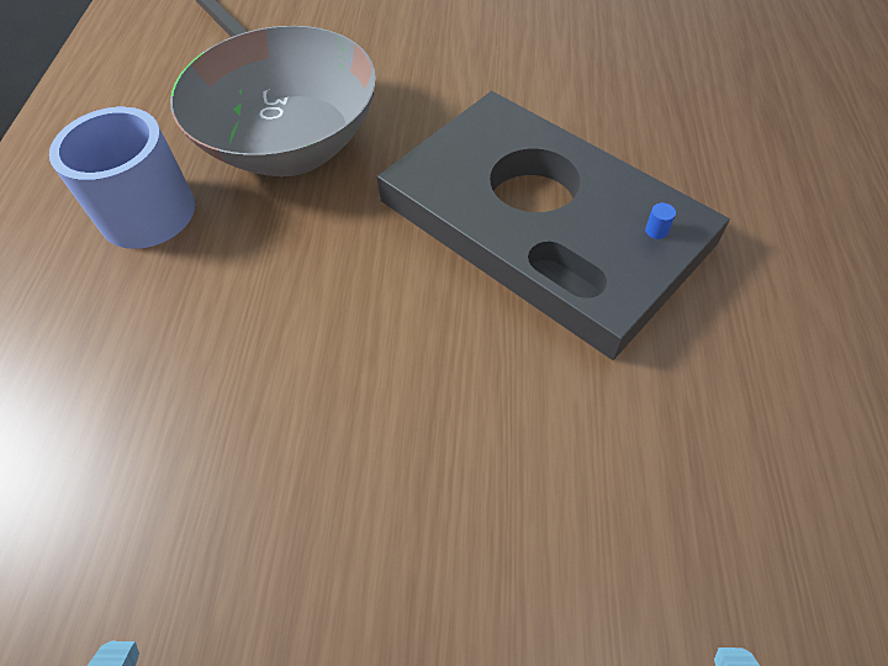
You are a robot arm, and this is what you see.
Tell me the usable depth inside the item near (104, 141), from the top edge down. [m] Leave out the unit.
0.05
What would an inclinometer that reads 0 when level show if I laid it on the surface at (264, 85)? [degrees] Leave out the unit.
50
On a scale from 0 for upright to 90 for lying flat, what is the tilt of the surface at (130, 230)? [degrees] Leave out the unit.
1
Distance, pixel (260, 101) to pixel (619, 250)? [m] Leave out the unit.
0.24
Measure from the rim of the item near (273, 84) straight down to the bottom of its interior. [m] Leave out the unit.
0.03
